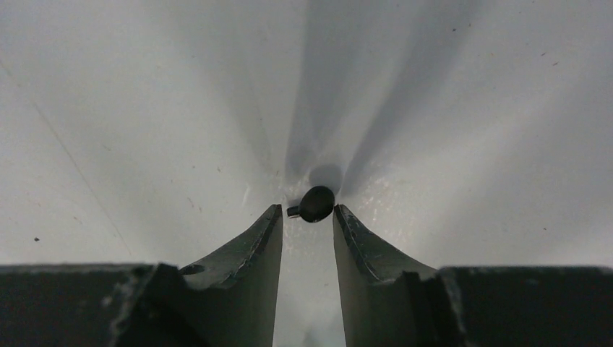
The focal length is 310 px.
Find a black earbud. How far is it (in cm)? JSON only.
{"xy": [314, 209], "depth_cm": 14.5}
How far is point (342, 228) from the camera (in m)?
0.11
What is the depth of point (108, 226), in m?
0.22
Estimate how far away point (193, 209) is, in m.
0.18
